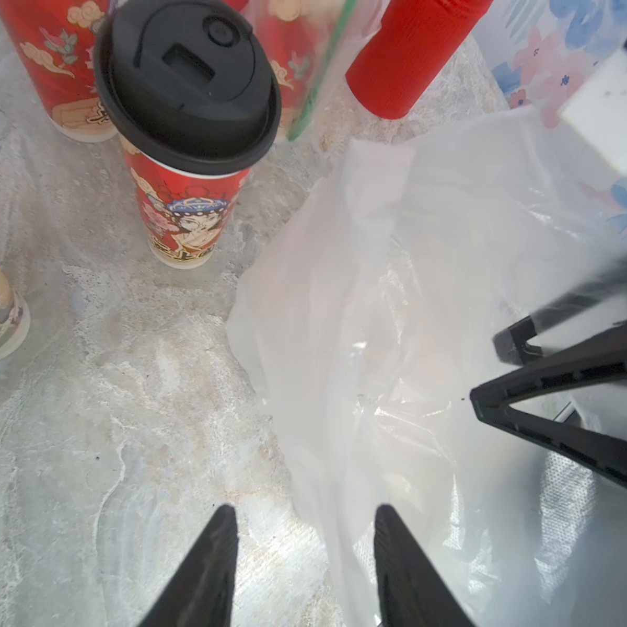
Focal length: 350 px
Please give the horizontal and the vertical move that line up the jaws with the black domed lid. Give it in centimetres.
Answer:
Left by 5.5 cm, up by 10.3 cm
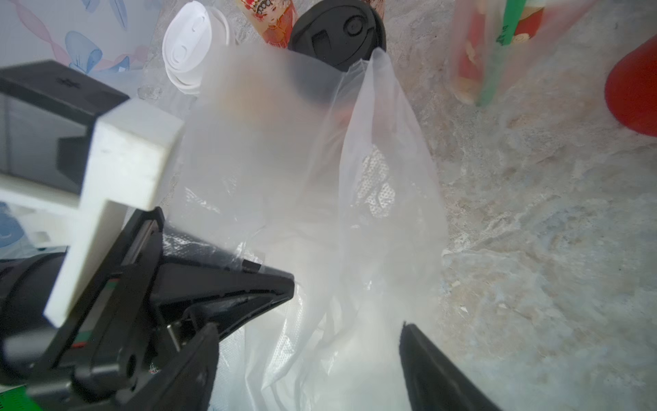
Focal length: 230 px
Please give the horizontal and the vertical move that line up the jaws with the lid @ (338,32). Give it in centimetres.
Answer:
Right by 1.9 cm, up by 12.3 cm
